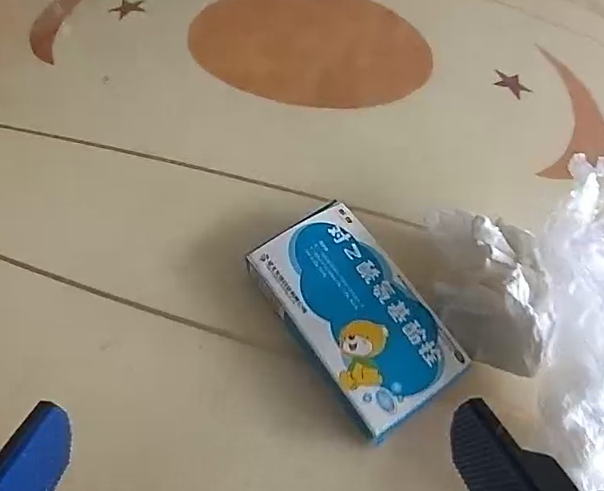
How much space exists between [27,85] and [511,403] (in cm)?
41.5

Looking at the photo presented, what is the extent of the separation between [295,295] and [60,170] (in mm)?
185

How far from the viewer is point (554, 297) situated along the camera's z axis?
21.0 cm

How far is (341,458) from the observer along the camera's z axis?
0.217 metres

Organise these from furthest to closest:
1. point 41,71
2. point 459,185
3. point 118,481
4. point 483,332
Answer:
point 41,71
point 459,185
point 483,332
point 118,481

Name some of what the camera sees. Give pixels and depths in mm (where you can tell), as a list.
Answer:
- clear crumpled plastic bag (598, 304)
- cream table (120, 176): 298 mm
- crumpled white tissue (490, 289): 221 mm

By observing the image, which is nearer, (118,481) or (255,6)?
(118,481)

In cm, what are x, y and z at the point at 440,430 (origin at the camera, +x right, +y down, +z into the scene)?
(7.1, 9.2, 22.8)

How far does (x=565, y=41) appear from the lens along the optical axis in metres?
0.458

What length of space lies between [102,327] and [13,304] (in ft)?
0.194

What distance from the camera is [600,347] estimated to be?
7.65 inches

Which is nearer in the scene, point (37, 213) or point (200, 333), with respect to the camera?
point (200, 333)

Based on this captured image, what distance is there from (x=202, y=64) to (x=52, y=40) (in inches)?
6.13

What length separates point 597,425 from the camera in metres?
0.186

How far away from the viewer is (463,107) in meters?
0.365

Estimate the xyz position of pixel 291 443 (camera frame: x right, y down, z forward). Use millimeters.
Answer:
(-4, 93, 219)

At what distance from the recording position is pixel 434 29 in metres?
0.427

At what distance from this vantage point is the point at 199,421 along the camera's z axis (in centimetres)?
22.1
